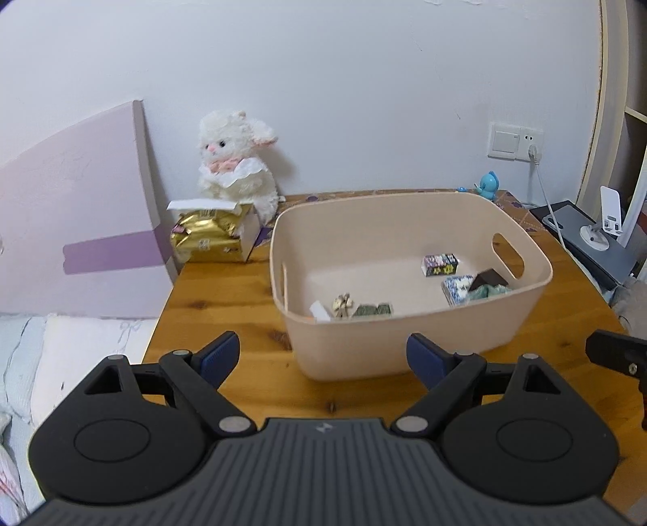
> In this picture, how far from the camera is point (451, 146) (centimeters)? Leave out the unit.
60.2
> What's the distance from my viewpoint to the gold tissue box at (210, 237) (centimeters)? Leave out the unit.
46.3
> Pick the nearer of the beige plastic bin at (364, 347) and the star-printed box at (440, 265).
beige plastic bin
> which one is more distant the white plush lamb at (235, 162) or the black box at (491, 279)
white plush lamb
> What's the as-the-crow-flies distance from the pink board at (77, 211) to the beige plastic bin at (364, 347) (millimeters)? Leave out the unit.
724
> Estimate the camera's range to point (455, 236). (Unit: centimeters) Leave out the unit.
42.1
